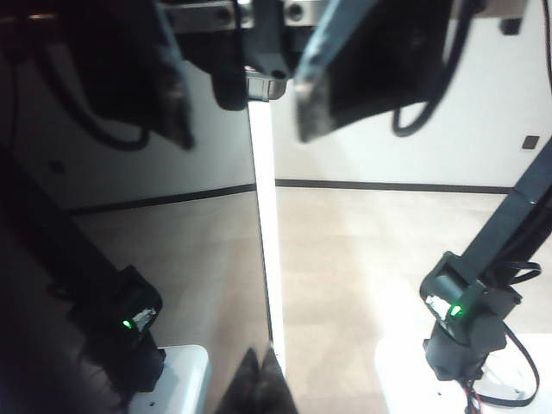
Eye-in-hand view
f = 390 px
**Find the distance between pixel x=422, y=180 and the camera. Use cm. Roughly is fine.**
237 centimeters from the camera.

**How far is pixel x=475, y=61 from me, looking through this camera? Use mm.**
The depth is 1977 millimeters.

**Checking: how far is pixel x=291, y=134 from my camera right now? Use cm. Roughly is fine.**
Roughly 221 centimeters.

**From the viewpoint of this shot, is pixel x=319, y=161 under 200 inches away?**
Yes.

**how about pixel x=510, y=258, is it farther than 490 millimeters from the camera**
No.

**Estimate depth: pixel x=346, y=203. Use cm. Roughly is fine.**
About 224 centimeters.

